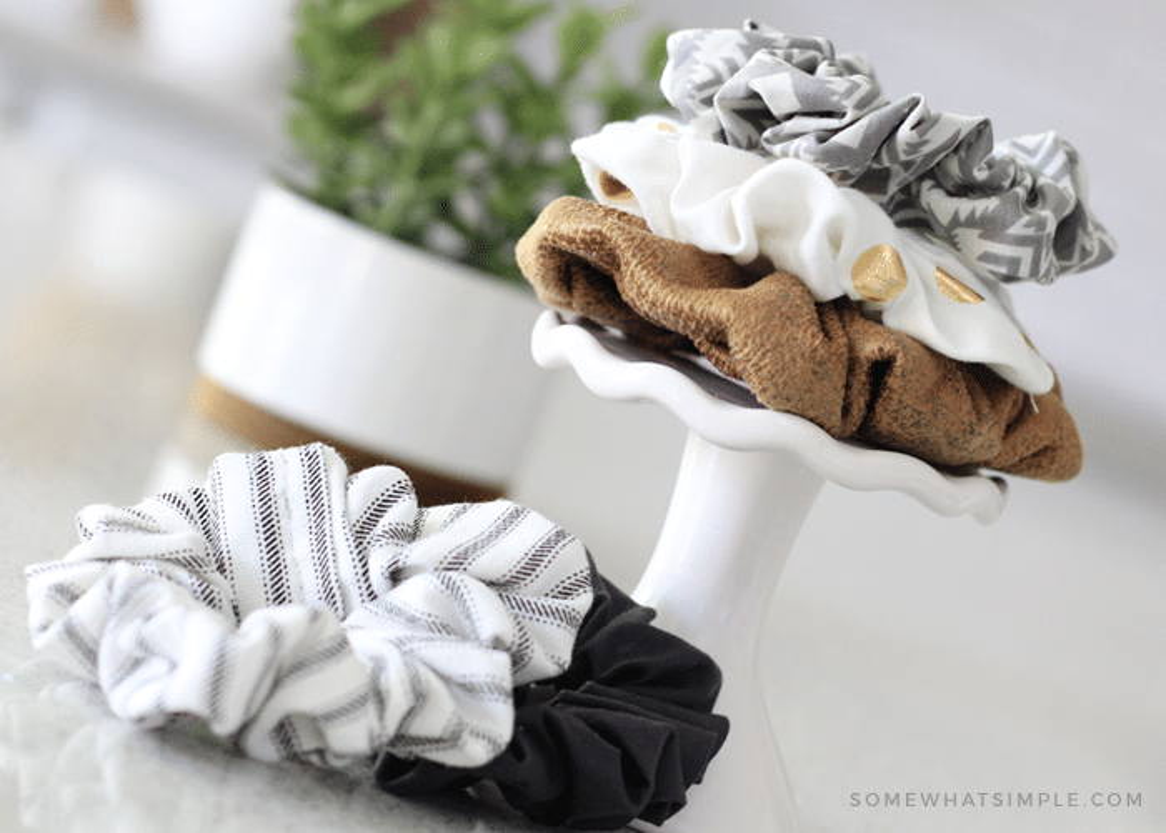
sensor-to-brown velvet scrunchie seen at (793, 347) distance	28.4 cm
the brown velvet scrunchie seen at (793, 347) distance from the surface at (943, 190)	6.1 cm
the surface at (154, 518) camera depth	29.7 cm
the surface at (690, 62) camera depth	33.0 cm
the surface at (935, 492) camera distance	30.6 cm
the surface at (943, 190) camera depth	32.2 cm
